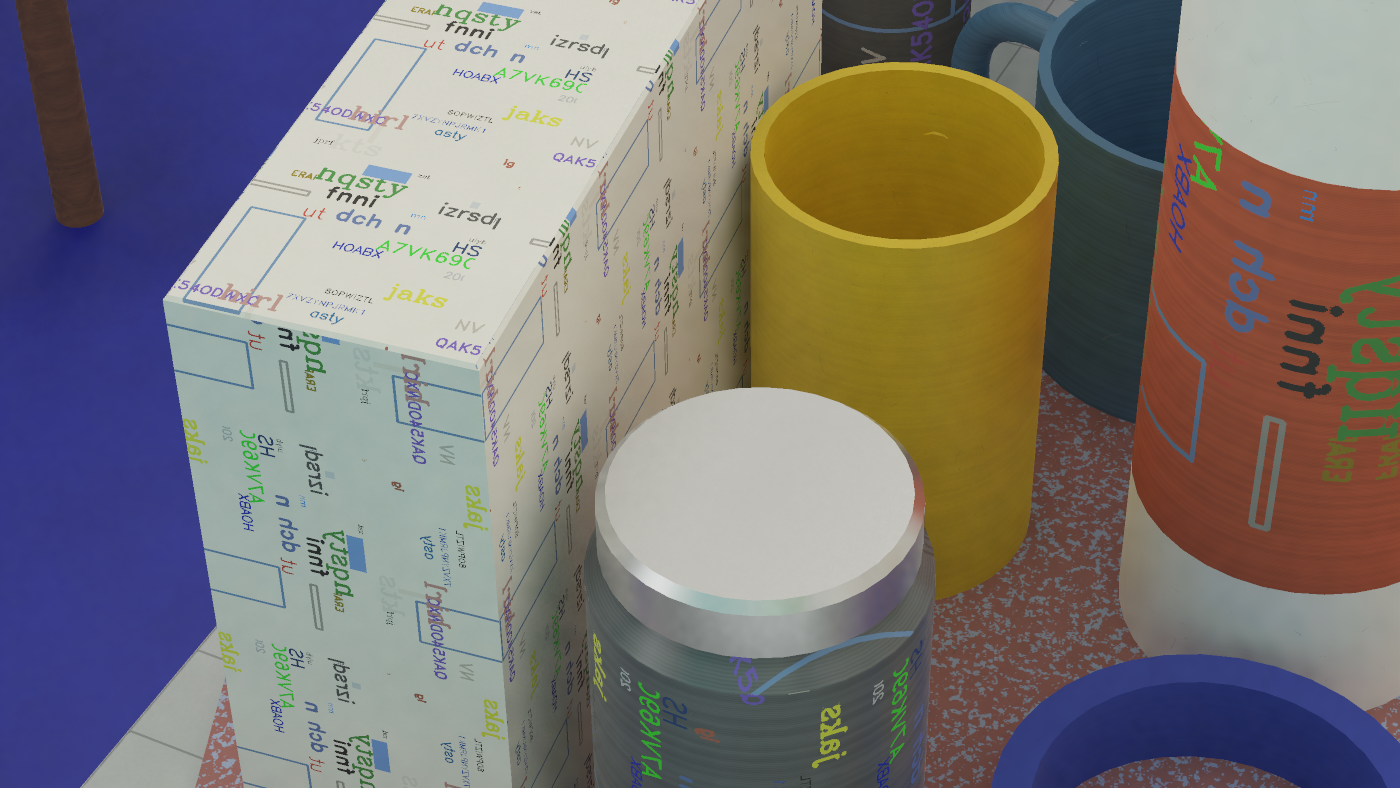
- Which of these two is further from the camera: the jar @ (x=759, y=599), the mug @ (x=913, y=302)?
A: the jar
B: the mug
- B
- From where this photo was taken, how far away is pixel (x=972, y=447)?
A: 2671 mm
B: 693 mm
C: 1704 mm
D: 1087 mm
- B
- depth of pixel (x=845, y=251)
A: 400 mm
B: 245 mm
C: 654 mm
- C
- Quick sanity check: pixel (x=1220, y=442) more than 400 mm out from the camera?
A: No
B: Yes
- B
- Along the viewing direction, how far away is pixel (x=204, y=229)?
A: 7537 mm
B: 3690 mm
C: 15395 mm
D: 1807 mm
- D
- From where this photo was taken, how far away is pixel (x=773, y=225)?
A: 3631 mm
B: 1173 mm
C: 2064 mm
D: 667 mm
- D
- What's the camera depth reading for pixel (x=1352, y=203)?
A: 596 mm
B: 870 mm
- A
